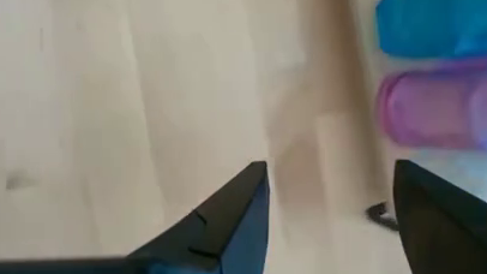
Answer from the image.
**Which side of the blue vase do I nudge, left or right, so it ends up farther from the middle of the image?**
left

**If this photo were flipped left-to-right, on which side would the blue vase appear, left or right?**
left

